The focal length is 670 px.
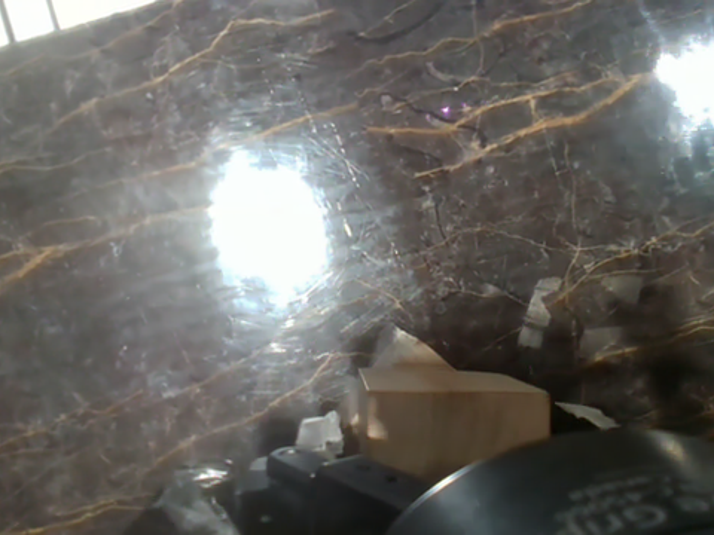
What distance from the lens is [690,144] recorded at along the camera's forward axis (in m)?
0.296

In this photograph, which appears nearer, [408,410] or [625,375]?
[408,410]

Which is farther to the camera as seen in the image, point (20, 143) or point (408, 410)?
point (20, 143)

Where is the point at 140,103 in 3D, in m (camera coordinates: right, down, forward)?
(-0.091, -0.069, 0.280)

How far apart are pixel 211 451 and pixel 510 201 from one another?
0.164 m

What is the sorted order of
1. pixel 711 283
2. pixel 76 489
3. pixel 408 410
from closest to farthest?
1. pixel 408 410
2. pixel 76 489
3. pixel 711 283

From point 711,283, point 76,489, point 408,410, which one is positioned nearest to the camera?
point 408,410

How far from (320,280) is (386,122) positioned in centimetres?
7.2

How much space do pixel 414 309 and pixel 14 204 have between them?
0.567 ft

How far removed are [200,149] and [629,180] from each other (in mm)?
183

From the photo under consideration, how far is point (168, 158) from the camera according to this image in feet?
0.920

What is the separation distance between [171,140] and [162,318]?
0.246 feet

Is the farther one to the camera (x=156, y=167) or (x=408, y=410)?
(x=156, y=167)

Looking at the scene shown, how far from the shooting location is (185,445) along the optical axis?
277 mm

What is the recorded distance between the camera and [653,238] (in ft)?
0.962

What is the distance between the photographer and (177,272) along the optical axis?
27.9 cm

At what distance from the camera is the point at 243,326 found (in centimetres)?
28.0

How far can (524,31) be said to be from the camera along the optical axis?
292mm

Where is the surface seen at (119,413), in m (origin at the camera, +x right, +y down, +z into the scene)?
(-0.098, 0.061, 0.276)

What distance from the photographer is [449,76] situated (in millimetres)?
289

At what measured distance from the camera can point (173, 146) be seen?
28.1 centimetres

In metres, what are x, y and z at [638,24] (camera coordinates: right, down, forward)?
(0.120, -0.104, 0.296)

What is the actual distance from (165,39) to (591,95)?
0.597ft
